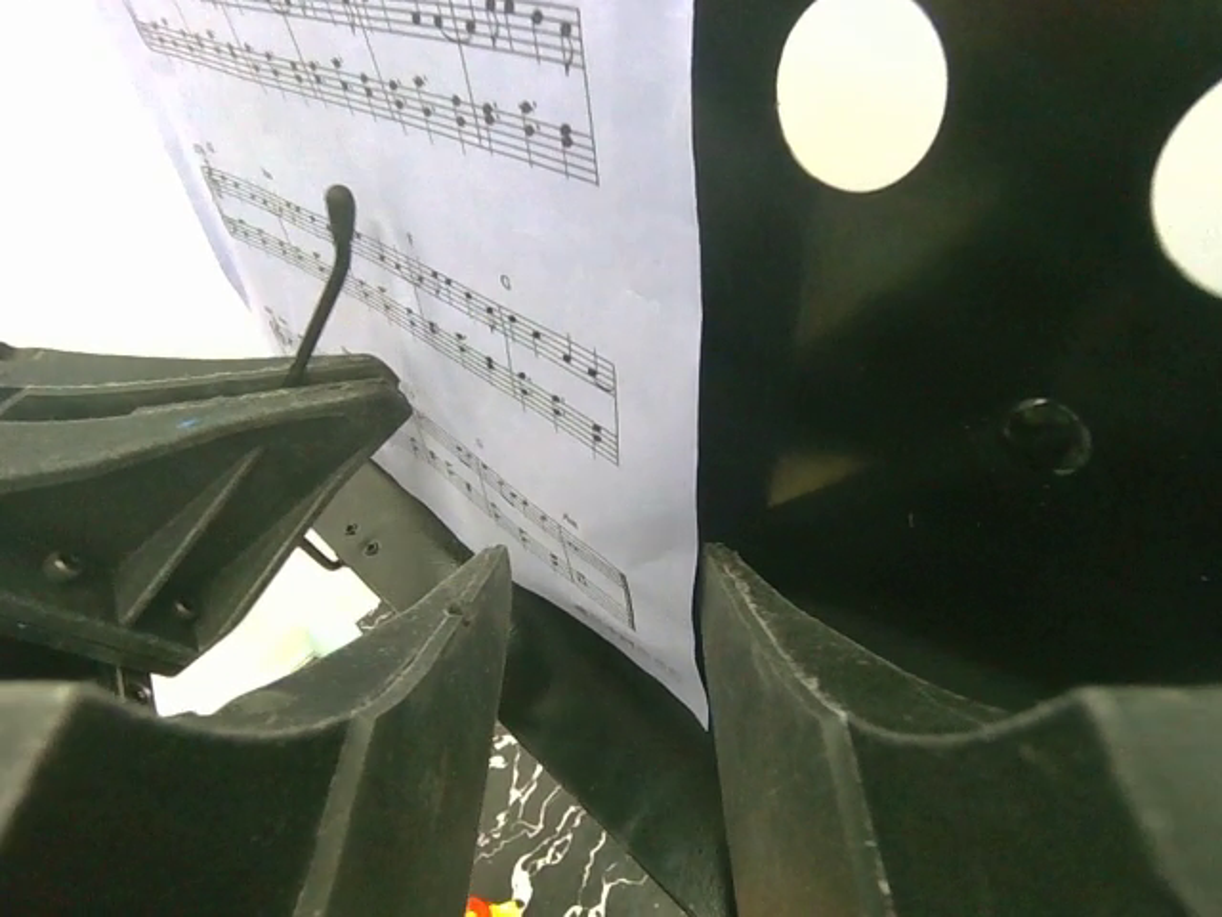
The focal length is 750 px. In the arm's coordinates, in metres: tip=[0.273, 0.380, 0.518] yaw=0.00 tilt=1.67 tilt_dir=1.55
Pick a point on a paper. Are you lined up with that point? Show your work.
Paper: at (537, 373)
Going straight down, the gripper lands at: (629, 657)
Gap right in the picture ≈ -0.008 m
Gap up in the picture ≈ 0.021 m
Picture right, in the arm's axes = (cos(yaw), sin(yaw)) = (cos(0.00), sin(0.00)) = (1.000, 0.000)
Picture up, in the arm's axes = (-sin(yaw), cos(yaw)) = (0.000, 1.000)
Move = gap right · picture right + gap up · picture up = -0.008 · (1.000, 0.000) + 0.021 · (0.000, 1.000) = (-0.008, 0.021) m
Target = tip + move = (0.273, 0.380) + (-0.008, 0.021) = (0.265, 0.401) m
Length of the move = √((-0.008)² + 0.021²) = 0.022 m
Lined up (within 0.02 m)? 0.022 ≥ 0.02, so no
